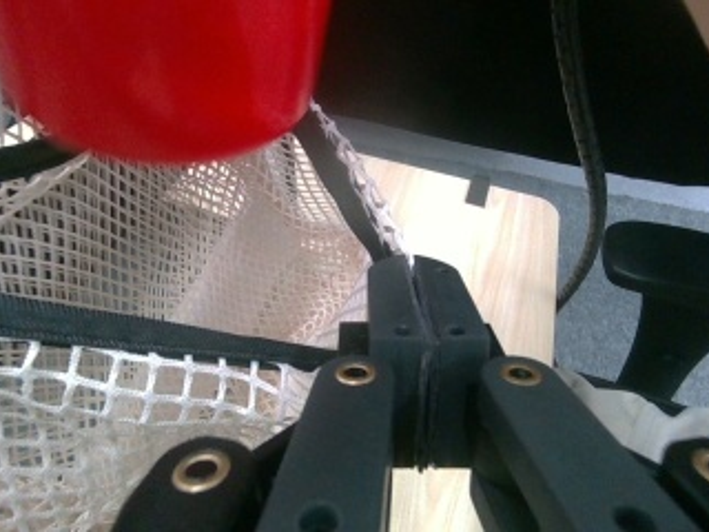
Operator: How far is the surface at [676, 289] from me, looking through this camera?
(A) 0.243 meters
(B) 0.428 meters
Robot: B
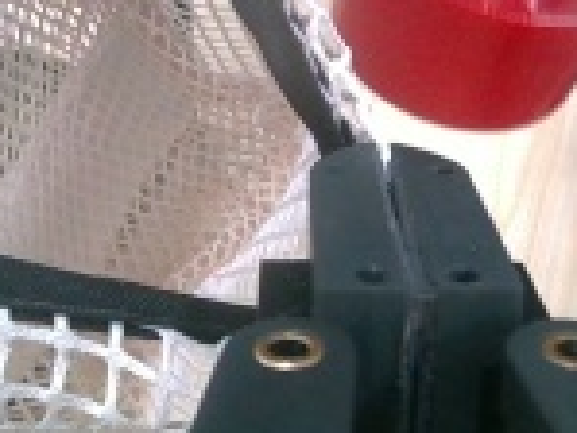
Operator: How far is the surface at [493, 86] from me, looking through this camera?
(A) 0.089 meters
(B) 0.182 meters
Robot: B
